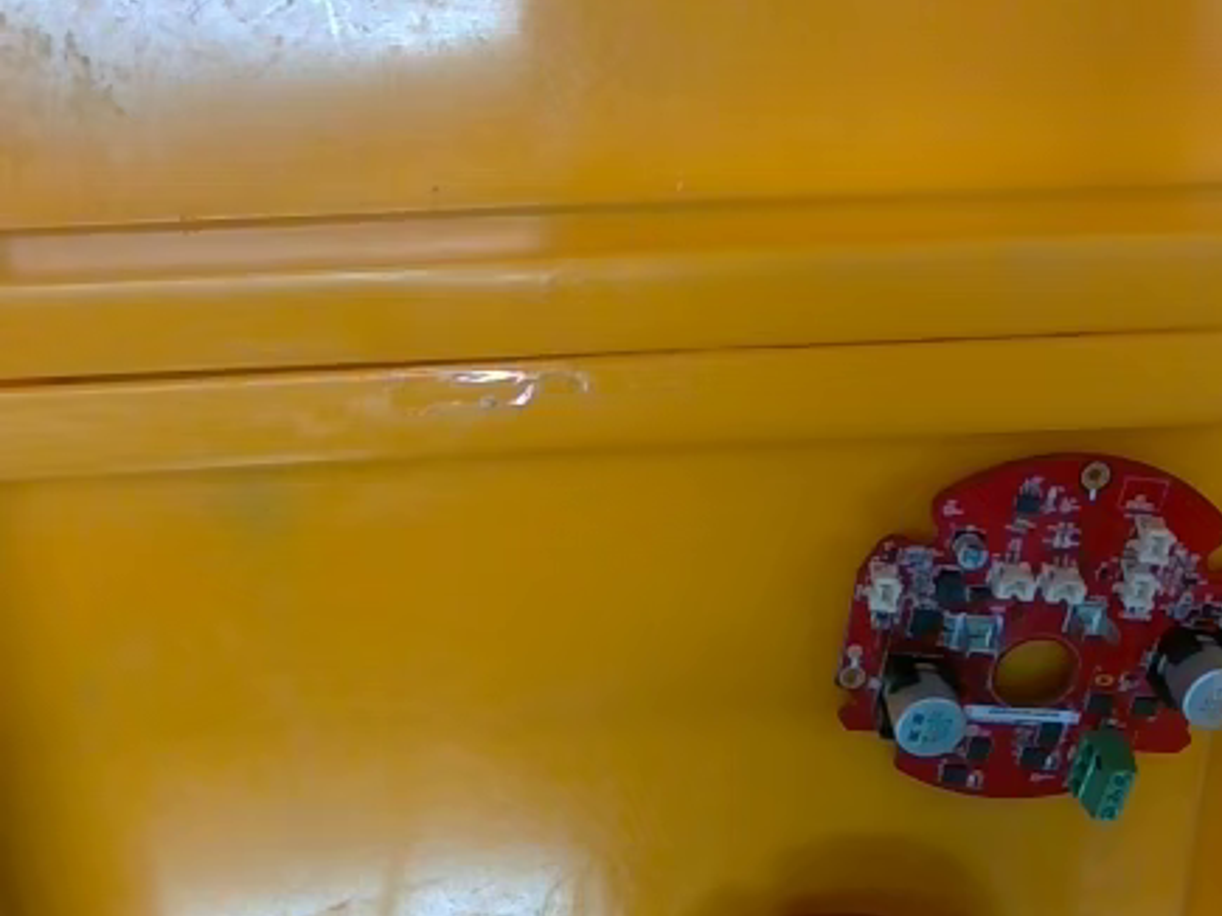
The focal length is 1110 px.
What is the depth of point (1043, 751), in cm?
26.5
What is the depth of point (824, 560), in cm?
25.1
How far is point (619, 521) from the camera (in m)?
0.247
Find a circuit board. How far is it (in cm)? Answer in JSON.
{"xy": [1102, 568], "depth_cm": 24.0}
